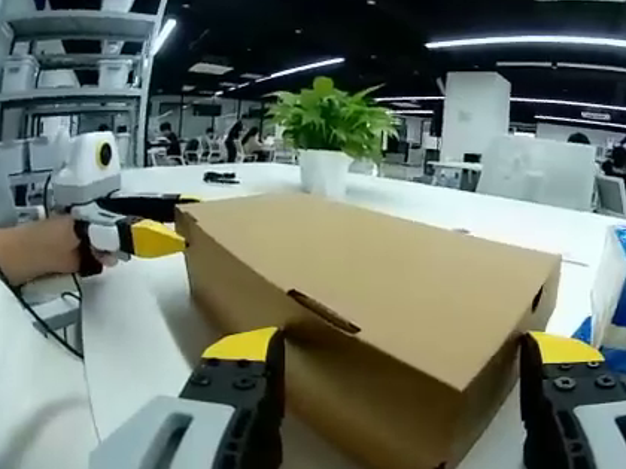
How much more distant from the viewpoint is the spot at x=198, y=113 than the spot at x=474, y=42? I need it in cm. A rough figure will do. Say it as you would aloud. two hundred thirty-seven centimetres
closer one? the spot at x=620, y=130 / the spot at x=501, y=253 the spot at x=501, y=253
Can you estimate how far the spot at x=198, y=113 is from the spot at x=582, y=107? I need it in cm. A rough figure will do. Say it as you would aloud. seven hundred twenty-one centimetres
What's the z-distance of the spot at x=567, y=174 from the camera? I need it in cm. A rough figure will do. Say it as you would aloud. eighty-four centimetres
